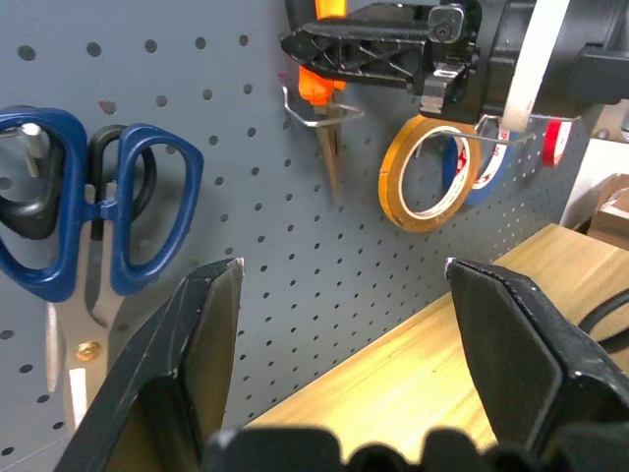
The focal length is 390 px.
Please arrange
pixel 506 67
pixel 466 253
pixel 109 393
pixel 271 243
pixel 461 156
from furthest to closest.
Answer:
1. pixel 466 253
2. pixel 461 156
3. pixel 271 243
4. pixel 506 67
5. pixel 109 393

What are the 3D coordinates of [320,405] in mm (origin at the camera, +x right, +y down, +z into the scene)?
(6, 153, 351)

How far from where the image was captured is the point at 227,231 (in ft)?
0.799

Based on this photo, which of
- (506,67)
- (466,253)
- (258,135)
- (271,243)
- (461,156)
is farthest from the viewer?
(466,253)

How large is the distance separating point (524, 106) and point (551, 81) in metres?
0.012

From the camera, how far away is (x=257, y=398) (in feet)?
1.096

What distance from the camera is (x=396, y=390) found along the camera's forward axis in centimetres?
36.7

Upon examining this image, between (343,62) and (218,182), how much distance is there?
0.327 feet

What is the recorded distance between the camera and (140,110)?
18.5 centimetres

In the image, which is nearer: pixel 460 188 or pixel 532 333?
pixel 532 333

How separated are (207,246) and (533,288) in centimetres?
19.4

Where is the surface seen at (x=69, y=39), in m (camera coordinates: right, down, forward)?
(-0.101, -0.082, 0.157)

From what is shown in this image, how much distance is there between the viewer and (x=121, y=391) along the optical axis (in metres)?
0.062

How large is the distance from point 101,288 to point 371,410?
0.266 m

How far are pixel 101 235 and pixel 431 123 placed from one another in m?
0.249

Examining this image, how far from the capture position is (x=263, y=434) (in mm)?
51

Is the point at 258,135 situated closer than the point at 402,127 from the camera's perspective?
Yes

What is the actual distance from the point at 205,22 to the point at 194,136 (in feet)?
0.183

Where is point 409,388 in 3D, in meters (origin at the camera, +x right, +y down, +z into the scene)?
(0.090, 0.144, 0.369)

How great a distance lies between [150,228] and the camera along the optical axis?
0.210 meters

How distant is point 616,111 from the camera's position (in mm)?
153

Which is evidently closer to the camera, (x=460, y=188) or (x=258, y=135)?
(x=258, y=135)

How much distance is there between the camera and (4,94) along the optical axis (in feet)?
0.496
